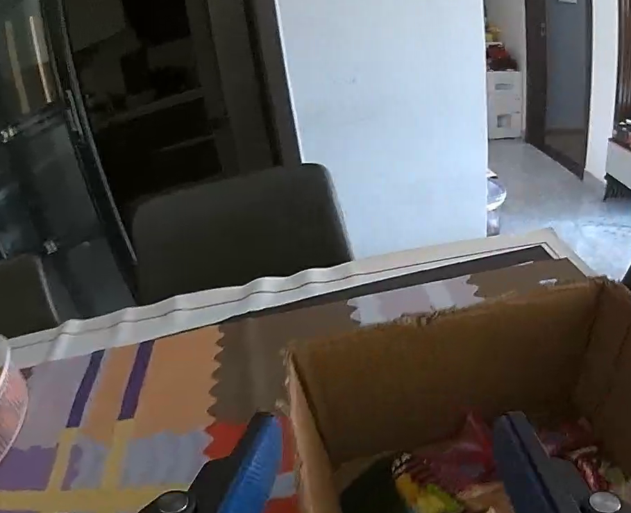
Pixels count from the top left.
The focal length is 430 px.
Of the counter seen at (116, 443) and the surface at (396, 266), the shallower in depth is the counter seen at (116, 443).
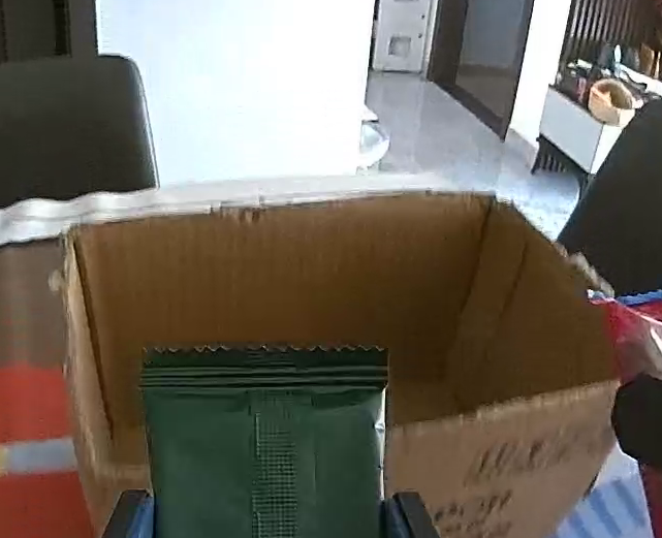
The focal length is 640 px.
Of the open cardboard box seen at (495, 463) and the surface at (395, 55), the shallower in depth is the open cardboard box seen at (495, 463).
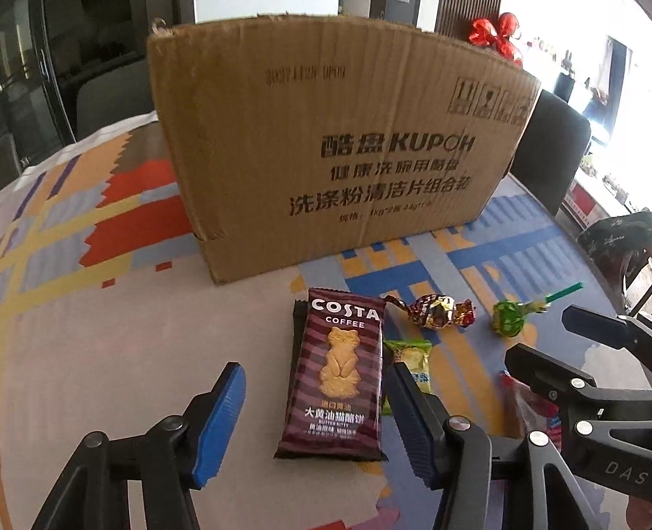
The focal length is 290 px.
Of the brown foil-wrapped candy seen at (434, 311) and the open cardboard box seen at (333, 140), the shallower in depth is the open cardboard box.
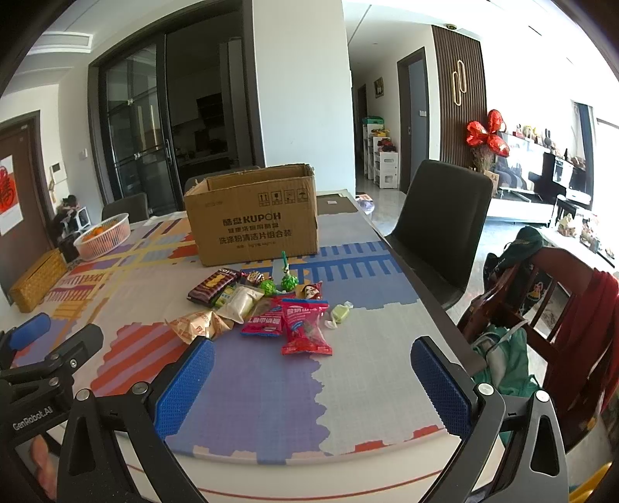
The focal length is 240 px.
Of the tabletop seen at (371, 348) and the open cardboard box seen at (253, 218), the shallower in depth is the tabletop.
